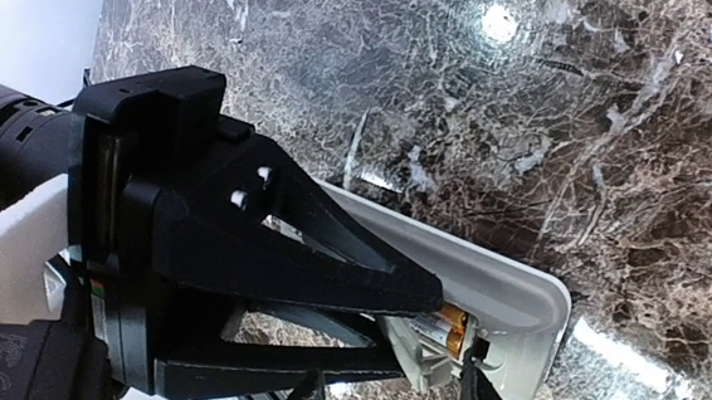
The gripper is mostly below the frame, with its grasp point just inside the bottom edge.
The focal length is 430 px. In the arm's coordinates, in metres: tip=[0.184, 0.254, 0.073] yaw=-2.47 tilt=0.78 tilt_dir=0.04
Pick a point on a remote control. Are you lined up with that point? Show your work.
Remote control: at (503, 287)
Spot straight below the gripper: (494, 319)
Gap right in the picture ≈ 0.002 m
Gap up in the picture ≈ 0.012 m
Picture right, in the arm's axes = (cos(yaw), sin(yaw)) = (cos(-2.47), sin(-2.47)) = (-0.783, -0.622)
Picture up, in the arm's axes = (-sin(yaw), cos(yaw)) = (0.622, -0.783)
Move = gap right · picture right + gap up · picture up = 0.002 · (-0.783, -0.622) + 0.012 · (0.622, -0.783) = (0.006, -0.011) m
Target = tip + move = (0.184, 0.254) + (0.006, -0.011) = (0.190, 0.243) m
Length of the move = √(0.006² + (-0.011)²) = 0.013 m
Lined up (within 0.02 m)? 0.013 < 0.02, so yes
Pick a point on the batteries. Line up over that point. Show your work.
Batteries: at (443, 331)
Spot straight below the gripper: (494, 319)
Gap right in the picture ≈ -0.016 m
Gap up in the picture ≈ -0.005 m
Picture right, in the arm's axes = (cos(yaw), sin(yaw)) = (cos(-2.47), sin(-2.47)) = (-0.783, -0.622)
Picture up, in the arm's axes = (-sin(yaw), cos(yaw)) = (0.622, -0.783)
Move = gap right · picture right + gap up · picture up = -0.016 · (-0.783, -0.622) + (-0.005) · (0.622, -0.783) = (0.009, 0.014) m
Target = tip + move = (0.184, 0.254) + (0.009, 0.014) = (0.193, 0.268) m
Length of the move = √(0.009² + 0.014²) = 0.017 m
Lined up before moving (within 0.02 m)? 0.017 < 0.02, so yes
